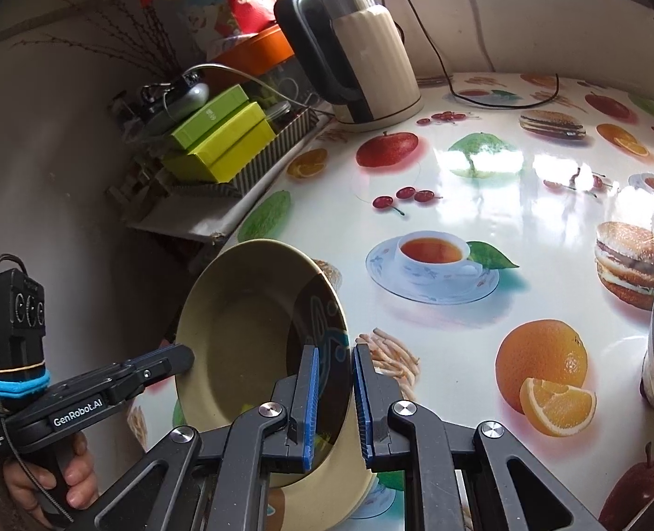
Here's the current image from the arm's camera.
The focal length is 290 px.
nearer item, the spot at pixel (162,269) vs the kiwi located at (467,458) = No kiwi in view.
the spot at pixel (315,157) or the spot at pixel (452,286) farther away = spot at pixel (315,157)
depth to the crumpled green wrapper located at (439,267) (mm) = Can't see any crumpled green wrapper.
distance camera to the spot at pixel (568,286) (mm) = 147
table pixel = (472,186)
